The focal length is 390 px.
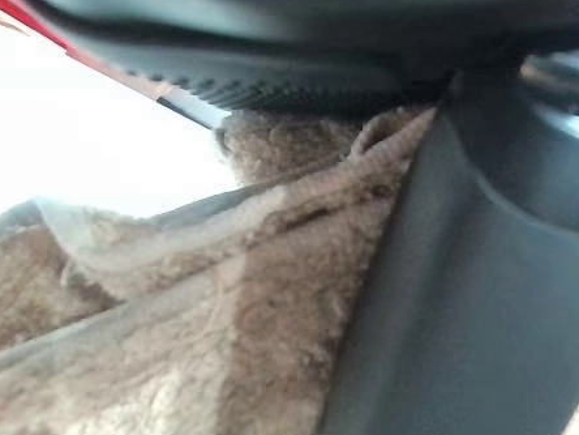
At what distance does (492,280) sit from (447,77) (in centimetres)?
3.6

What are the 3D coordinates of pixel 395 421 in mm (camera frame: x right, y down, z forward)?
(20, 38, 72)

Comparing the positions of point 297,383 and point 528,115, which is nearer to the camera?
point 528,115

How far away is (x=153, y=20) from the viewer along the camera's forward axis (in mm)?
65

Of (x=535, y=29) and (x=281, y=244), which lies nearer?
(x=535, y=29)

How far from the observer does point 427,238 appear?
0.071 metres

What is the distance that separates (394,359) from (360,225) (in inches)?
1.08

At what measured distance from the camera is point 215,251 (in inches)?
3.38

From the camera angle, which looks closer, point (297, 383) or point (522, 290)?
point (522, 290)

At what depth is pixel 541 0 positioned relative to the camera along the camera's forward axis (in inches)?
1.79

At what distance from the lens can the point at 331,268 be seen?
8.6 centimetres

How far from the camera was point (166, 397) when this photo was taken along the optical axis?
0.091 meters

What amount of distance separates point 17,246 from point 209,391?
5.2cm

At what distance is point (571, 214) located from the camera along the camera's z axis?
0.192ft

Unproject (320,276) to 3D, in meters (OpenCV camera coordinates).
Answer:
(0.007, 0.013, 0.086)

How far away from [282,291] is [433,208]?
0.037 m

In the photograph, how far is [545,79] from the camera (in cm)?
5.8

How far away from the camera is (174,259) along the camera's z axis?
0.290ft

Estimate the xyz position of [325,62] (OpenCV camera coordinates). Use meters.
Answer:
(0.006, -0.025, 0.063)
